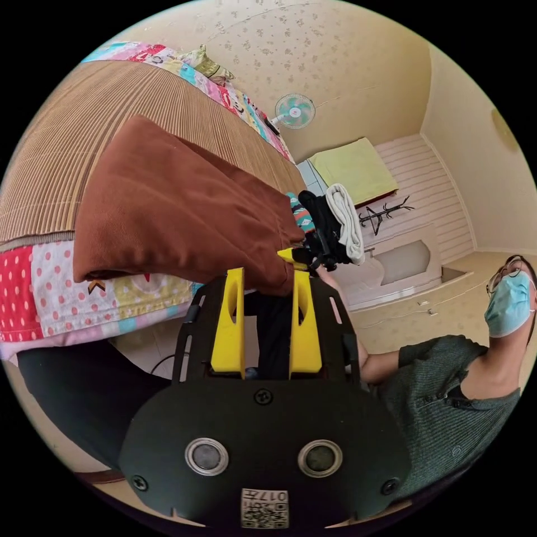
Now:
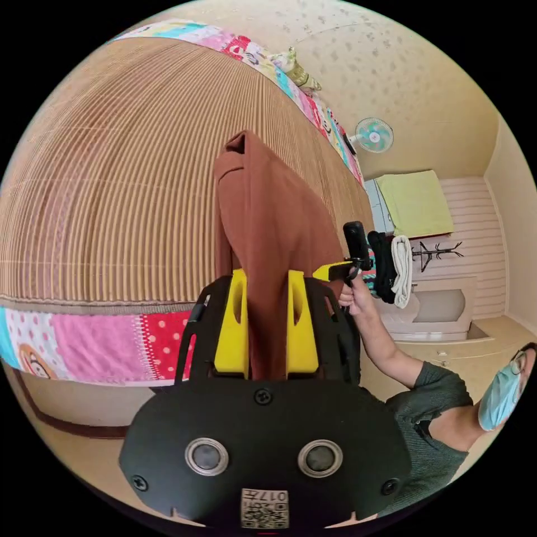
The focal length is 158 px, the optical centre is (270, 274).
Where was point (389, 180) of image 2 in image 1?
[322, 156]
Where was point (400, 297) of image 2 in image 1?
[352, 247]
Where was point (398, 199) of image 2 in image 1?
[334, 172]
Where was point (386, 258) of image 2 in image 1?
[324, 211]
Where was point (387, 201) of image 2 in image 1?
[324, 176]
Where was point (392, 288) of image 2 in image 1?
[340, 240]
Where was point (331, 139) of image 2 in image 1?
[244, 117]
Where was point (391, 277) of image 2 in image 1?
[335, 229]
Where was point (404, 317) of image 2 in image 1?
[370, 283]
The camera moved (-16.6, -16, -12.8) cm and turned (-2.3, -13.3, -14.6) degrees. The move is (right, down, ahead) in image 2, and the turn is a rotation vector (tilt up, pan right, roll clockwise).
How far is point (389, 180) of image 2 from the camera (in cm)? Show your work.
In image 1: (322, 156)
Lens distortion: too large to triangulate
Estimated depth: about 189.3 cm
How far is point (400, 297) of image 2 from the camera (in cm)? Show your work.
In image 1: (352, 247)
Lens distortion: too large to triangulate
Estimated depth: about 68.8 cm
